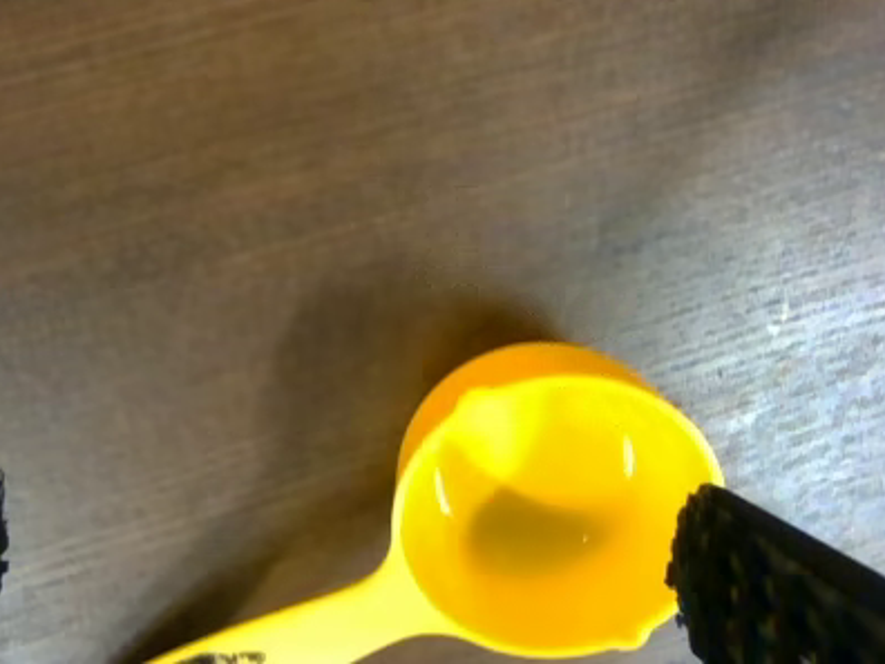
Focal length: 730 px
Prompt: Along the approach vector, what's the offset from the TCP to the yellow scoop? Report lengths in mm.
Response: about 62 mm

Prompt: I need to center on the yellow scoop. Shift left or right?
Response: right

